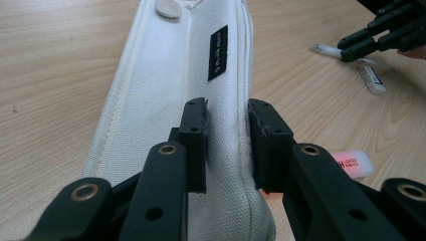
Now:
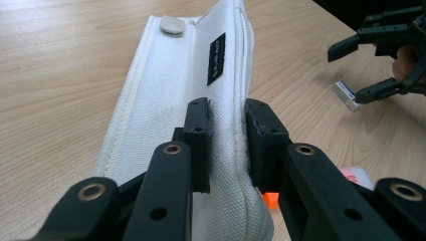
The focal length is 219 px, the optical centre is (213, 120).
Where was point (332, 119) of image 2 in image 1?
[357, 107]
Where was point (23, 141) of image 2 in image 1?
[80, 104]
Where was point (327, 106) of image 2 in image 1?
[353, 94]
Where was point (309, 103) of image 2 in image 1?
[336, 90]
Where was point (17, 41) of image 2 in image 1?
[70, 15]
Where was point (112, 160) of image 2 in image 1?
[156, 126]
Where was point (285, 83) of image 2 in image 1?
[313, 69]
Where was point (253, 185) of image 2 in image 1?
on the gripper
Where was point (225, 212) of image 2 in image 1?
moved
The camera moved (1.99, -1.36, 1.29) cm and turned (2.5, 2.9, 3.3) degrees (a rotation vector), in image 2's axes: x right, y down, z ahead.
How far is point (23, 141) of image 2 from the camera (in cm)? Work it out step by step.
Match in image 1: (80, 104)
Lens distortion: small
Without the rotation = (80, 104) rotated by (-2.5, -2.9, -3.3) degrees = (64, 121)
Shift in x = 64 - 23 = 41 px
Pixels from centre = 64 - 213 = -149 px
Depth = (focal length · move right - pixels from centre · move ahead) / shift = (219 · 1.99 - (-149) · 1.29) / 41 = (435.81 - (-192.21)) / 41 = 628.02 / 41 = 15.3 cm
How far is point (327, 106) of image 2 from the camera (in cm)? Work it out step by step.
Match in image 1: (353, 94)
Lens distortion: small
Without the rotation = (353, 94) rotated by (-2.5, -2.9, -3.3) degrees = (336, 97)
Shift in x = 336 - 327 = 9 px, too small to triangulate
Estimated depth ≈ 28.0 cm
